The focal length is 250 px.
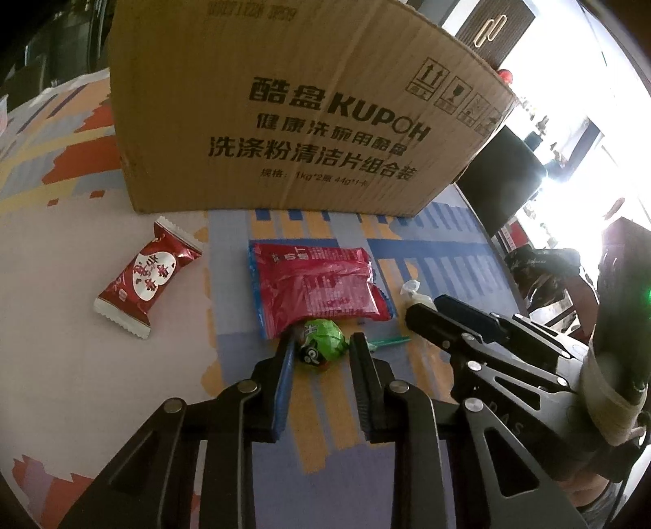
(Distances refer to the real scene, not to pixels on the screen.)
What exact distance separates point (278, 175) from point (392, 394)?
12.6 cm

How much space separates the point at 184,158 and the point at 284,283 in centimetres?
8.5

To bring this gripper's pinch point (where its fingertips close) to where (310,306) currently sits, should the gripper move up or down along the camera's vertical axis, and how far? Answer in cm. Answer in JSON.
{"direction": "up", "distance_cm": 2.0}

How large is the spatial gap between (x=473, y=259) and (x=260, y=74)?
0.25 metres

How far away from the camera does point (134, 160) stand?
0.09m

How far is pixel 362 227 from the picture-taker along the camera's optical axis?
19.1cm

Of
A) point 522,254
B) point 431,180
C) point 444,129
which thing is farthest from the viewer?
point 522,254

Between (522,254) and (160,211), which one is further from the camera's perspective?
(522,254)

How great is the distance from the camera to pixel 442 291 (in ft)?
0.62

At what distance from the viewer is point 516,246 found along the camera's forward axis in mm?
1442

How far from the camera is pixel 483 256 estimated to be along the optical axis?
245 mm

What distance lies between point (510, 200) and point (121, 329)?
0.72 metres

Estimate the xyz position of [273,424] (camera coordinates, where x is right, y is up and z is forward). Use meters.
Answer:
(-0.014, -0.043, 0.063)

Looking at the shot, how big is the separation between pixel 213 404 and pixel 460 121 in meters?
0.18

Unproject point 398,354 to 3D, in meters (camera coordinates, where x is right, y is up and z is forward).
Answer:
(0.048, -0.049, 0.148)

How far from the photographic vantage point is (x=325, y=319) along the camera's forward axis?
126 mm

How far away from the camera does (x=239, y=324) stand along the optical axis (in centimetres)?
12.4

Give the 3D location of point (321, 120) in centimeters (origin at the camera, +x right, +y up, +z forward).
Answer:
(-0.1, 7.7, 10.6)

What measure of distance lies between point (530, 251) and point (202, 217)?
0.61m

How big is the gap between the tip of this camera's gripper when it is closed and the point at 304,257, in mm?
47

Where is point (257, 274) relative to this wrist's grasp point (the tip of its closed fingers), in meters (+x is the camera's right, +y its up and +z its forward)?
(-0.035, 0.036, 0.003)

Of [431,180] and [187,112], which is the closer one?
[187,112]

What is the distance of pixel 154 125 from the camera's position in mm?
80

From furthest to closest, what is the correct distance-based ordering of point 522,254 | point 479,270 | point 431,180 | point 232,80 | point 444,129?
point 522,254
point 479,270
point 431,180
point 444,129
point 232,80

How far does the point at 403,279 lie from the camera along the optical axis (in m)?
0.18

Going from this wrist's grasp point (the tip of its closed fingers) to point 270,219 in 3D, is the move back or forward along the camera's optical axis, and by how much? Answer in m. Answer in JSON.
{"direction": "forward", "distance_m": 0.033}

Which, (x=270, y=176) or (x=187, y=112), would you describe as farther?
(x=270, y=176)
